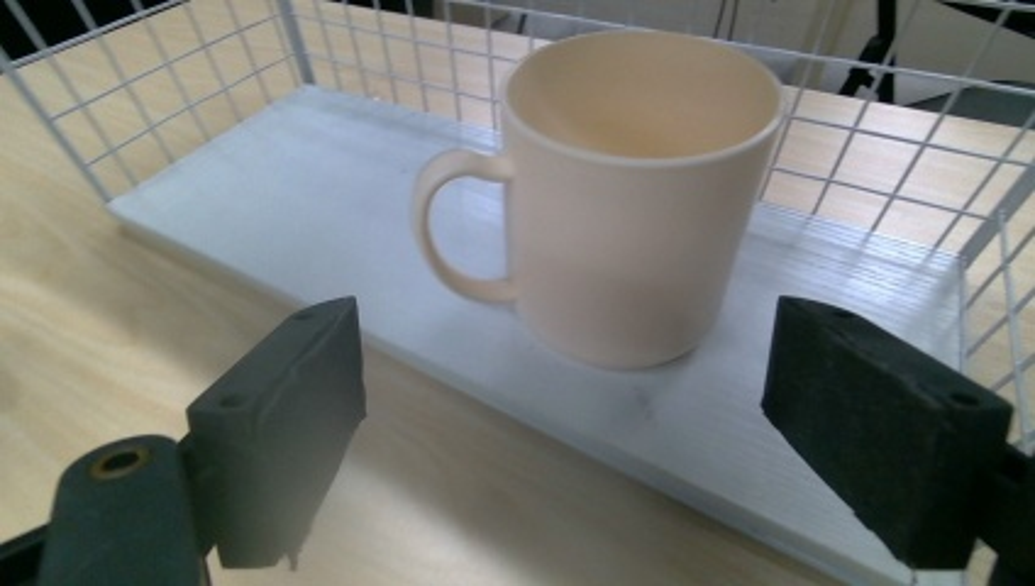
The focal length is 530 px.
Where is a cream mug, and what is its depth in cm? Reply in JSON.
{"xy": [633, 208], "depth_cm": 13.9}
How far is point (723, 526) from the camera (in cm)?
17.2
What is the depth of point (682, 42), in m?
0.174
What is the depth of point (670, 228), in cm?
14.4
